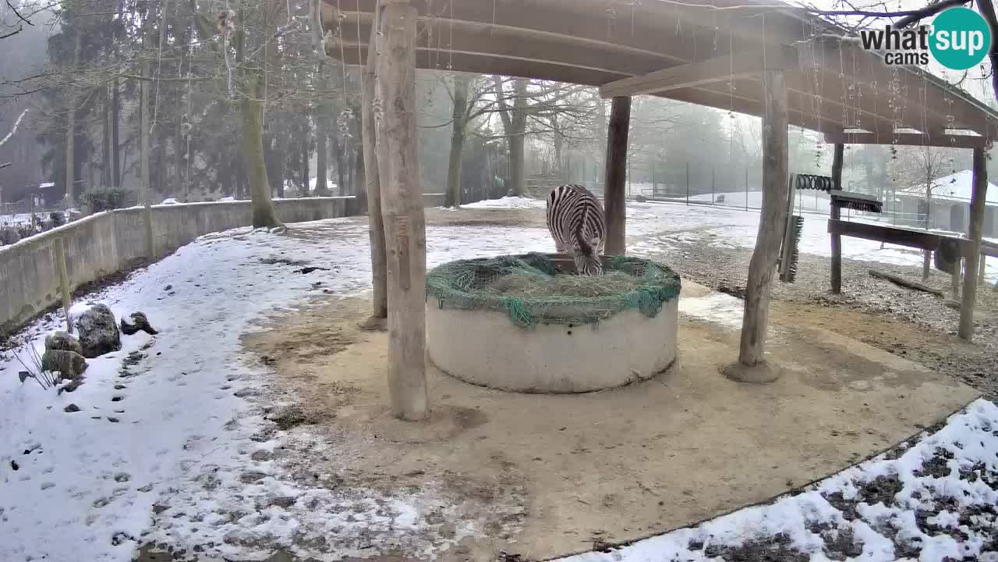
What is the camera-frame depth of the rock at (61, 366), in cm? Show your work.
Opposite edges: (42, 356), (86, 367)
Actual size parallel to the image plane ≈ 40.7 cm
Size in pixels = √((86 - 42)² + (367 - 356)²) = 45 px
Focal length ≈ 660 px
Distance = focal length · actual size / size in pixels = 660 · 40.7 / 45 = 596.9 cm
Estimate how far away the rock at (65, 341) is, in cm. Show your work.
Opposite edges: (44, 339), (79, 344)
Actual size parallel to the image plane ≈ 33.3 cm
Size in pixels = √((79 - 44)² + (344 - 339)²) = 35 px
Distance = focal length · actual size / size in pixels = 660 · 33.3 / 35 = 627.9 cm
